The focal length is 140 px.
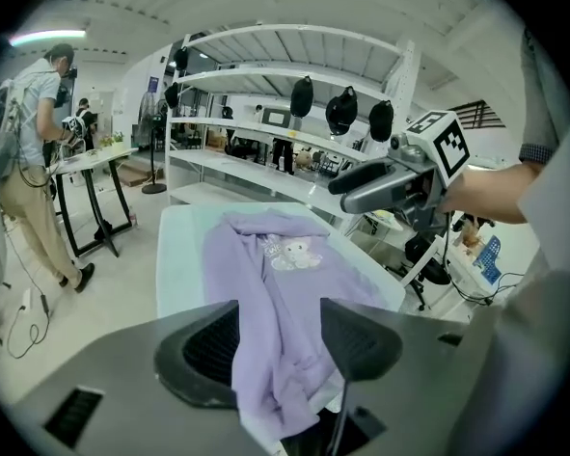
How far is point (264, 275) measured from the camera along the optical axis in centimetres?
30.1

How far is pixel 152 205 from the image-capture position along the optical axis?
1.399 meters

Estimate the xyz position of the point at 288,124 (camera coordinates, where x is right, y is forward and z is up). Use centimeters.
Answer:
(3.9, 102.2, 82.5)

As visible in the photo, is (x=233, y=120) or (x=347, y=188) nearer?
(x=347, y=188)

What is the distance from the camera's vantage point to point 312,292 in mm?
289

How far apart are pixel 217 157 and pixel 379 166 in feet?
5.252

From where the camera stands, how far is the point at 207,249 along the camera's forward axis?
29.3cm

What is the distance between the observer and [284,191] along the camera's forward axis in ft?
3.609

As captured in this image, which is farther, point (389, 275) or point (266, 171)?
point (266, 171)

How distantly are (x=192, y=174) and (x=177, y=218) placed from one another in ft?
6.760

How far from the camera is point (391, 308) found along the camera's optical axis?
310 mm

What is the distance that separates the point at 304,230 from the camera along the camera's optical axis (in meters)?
0.463

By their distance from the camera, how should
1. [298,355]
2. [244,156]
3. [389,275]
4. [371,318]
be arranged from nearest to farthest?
[371,318], [298,355], [389,275], [244,156]

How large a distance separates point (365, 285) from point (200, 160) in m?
1.505

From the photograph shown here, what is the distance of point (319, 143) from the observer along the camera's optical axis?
2.845 ft

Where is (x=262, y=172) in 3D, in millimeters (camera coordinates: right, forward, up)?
(-208, 1328, 537)

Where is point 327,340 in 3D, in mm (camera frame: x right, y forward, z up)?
(29, 79, -74)

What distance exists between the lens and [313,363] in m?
0.167

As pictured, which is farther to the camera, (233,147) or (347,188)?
(233,147)

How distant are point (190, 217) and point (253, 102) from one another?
21.099ft

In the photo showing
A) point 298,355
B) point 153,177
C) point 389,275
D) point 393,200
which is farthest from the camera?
point 153,177

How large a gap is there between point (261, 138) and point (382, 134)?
197.3 cm

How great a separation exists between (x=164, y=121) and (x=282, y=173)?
4.510m
